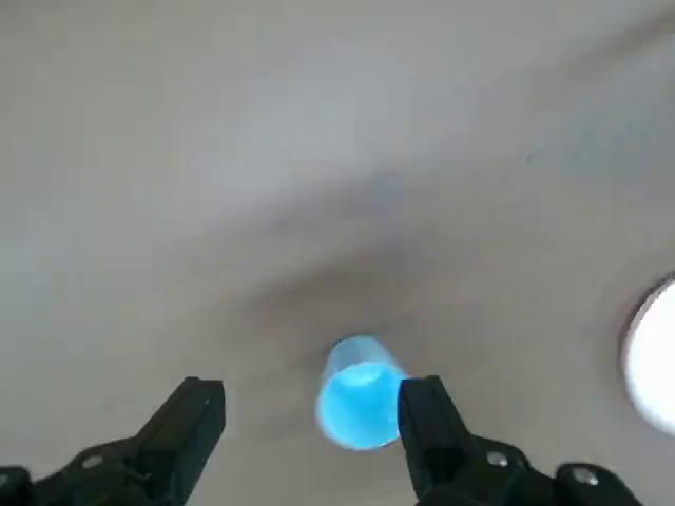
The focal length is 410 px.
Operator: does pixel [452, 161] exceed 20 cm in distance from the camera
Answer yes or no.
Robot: yes
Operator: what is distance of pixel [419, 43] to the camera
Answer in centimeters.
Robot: approx. 35.6 cm
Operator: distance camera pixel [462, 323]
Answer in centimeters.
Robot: approx. 40.6 cm
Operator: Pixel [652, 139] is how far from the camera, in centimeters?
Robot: approx. 38.5 cm
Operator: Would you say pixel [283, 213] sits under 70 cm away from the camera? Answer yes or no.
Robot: yes
